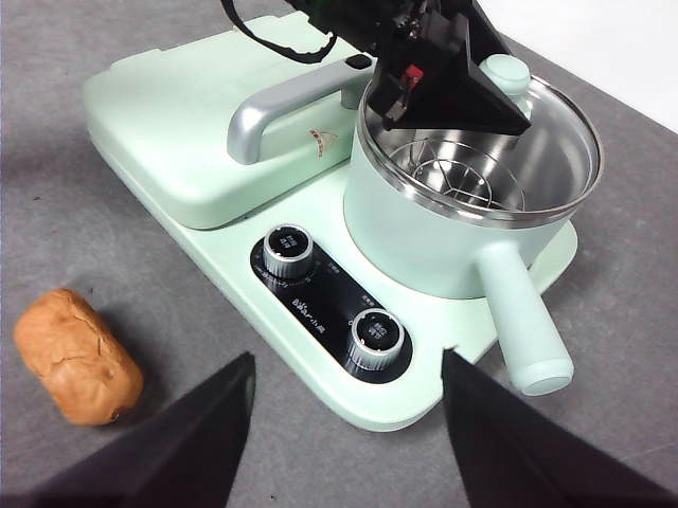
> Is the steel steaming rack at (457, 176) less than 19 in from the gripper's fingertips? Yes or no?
Yes.
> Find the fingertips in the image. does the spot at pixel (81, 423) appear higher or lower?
Lower.
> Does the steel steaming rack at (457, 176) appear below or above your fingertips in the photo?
Above.
